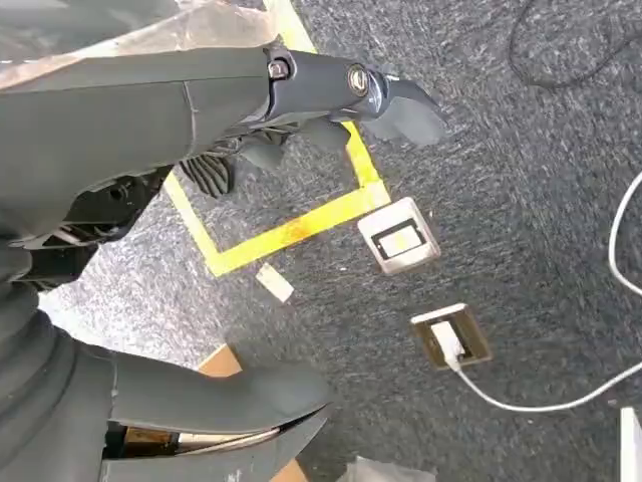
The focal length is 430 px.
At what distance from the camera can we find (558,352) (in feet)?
2.250

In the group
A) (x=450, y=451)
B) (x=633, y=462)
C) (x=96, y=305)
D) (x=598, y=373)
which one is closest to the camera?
(x=633, y=462)

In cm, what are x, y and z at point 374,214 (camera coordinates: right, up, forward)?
(9.4, 4.6, 74.9)

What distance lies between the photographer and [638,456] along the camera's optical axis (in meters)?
0.573

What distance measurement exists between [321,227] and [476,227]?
282 mm

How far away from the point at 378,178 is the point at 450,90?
17.7 cm

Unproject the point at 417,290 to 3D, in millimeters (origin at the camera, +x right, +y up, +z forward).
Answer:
(173, -89, 765)

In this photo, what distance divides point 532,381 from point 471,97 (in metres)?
0.482

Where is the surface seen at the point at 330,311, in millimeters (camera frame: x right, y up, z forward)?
(20, -145, 880)

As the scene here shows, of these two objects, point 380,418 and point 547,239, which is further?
point 380,418

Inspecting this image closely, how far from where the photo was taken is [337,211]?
30.89 inches

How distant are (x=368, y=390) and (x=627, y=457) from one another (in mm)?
471

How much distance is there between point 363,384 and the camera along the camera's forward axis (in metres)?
0.914

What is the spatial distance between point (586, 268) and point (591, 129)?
0.201 m

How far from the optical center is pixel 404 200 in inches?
28.11

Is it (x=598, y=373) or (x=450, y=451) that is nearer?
(x=598, y=373)

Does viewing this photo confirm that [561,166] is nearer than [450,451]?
Yes

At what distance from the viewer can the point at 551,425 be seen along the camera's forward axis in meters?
0.738

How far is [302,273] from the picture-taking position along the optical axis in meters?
0.879

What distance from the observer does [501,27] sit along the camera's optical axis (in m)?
0.561

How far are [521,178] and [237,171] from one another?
520mm

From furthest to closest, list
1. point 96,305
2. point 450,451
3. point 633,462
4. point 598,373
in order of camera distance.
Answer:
point 96,305 > point 450,451 > point 598,373 > point 633,462

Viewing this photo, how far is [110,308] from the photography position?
1.285 m
